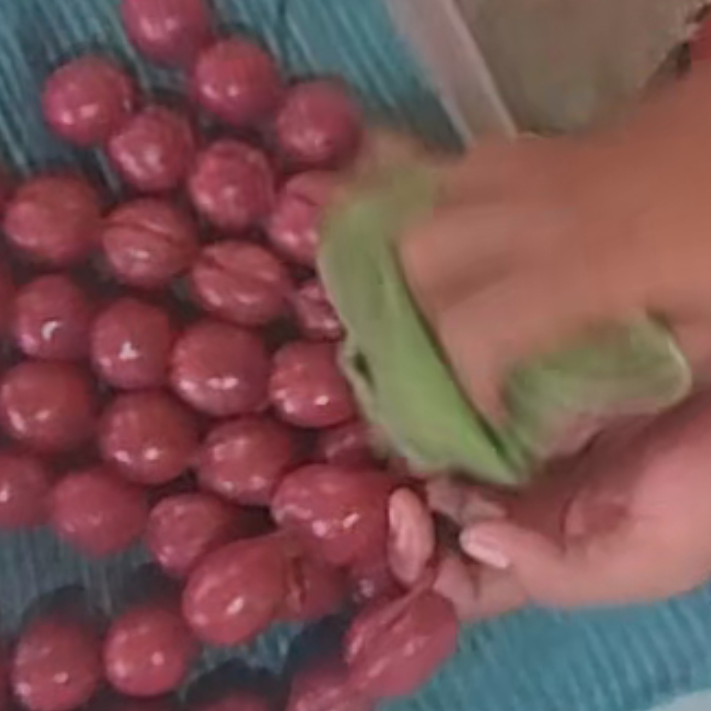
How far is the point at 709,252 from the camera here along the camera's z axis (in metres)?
0.43

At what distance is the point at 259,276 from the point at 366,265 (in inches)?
2.70

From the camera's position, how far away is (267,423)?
505mm

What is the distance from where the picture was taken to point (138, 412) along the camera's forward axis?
19.82 inches

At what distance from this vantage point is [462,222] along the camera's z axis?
44.2 cm

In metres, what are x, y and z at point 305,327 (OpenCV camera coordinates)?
(-0.019, -0.011, 0.515)

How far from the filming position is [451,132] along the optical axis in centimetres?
54.5

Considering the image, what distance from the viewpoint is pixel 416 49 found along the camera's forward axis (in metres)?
0.56

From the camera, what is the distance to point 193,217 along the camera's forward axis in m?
0.51

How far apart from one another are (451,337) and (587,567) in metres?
0.09

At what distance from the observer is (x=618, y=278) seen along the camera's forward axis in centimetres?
43.3

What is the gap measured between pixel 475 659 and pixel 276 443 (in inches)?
4.53

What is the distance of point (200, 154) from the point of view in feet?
1.68

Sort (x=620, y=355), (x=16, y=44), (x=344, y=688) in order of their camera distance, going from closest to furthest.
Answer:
1. (x=620, y=355)
2. (x=344, y=688)
3. (x=16, y=44)

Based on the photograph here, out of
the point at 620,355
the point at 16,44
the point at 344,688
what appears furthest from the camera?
the point at 16,44

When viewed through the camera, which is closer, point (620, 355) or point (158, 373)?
point (620, 355)

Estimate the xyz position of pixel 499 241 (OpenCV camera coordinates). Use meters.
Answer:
(0.047, -0.037, 0.438)

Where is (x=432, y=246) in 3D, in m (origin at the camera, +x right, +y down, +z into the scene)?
(0.025, -0.036, 0.442)

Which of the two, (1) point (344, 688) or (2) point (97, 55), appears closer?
(1) point (344, 688)

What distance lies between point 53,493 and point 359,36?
0.22 m

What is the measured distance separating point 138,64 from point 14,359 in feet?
0.43

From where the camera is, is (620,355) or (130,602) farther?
(130,602)

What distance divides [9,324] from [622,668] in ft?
0.87
